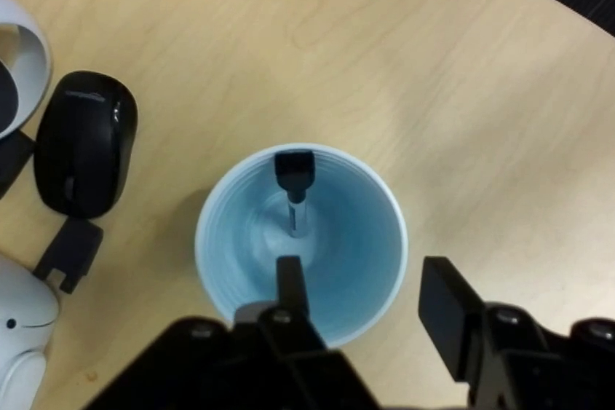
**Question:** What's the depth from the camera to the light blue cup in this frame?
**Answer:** Approx. 0.324 m.

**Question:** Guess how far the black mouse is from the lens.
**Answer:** Approx. 0.338 m.

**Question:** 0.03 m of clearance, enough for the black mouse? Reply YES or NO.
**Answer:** NO.

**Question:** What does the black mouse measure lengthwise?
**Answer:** Approx. 0.094 m.

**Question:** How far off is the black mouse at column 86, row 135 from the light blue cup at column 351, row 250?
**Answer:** Approx. 0.181 m.

